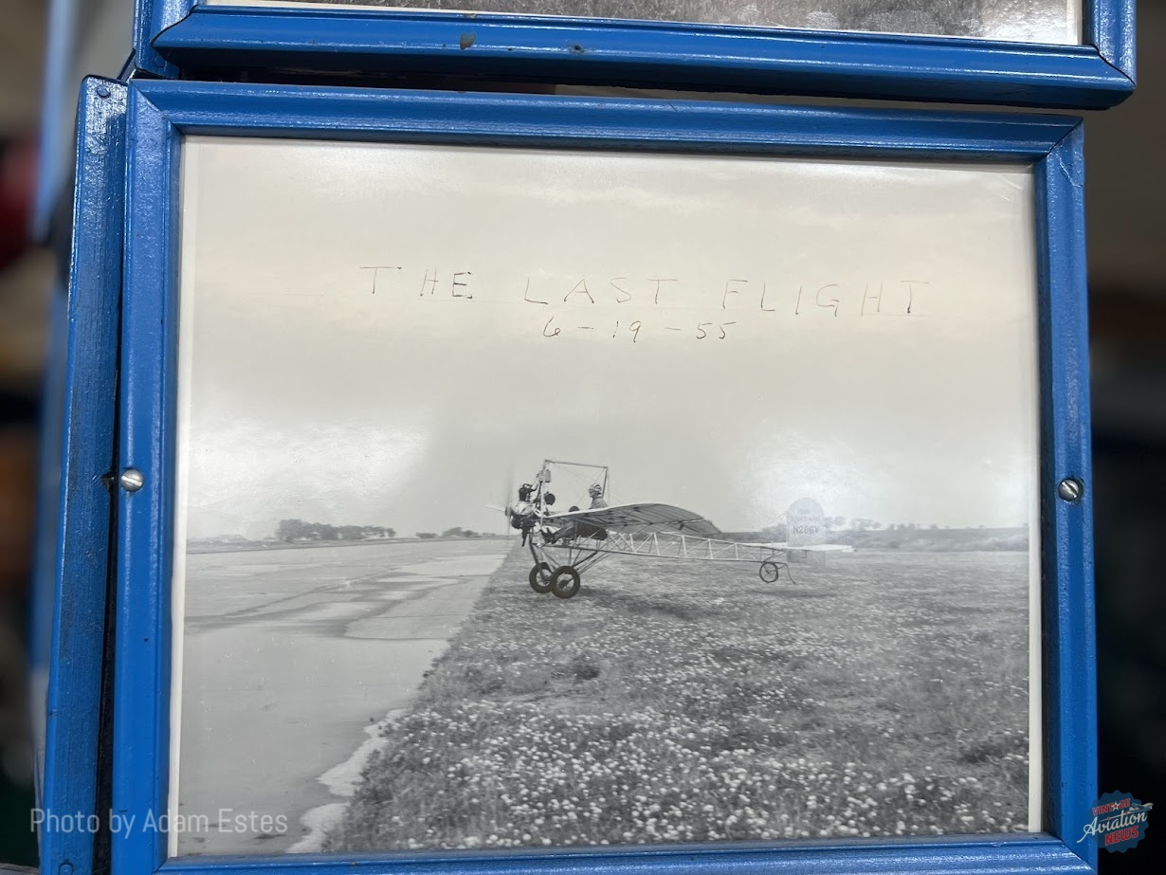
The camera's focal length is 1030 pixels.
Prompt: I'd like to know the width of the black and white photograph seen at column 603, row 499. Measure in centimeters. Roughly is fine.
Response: 25

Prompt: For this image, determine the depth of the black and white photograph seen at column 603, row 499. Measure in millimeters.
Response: 297

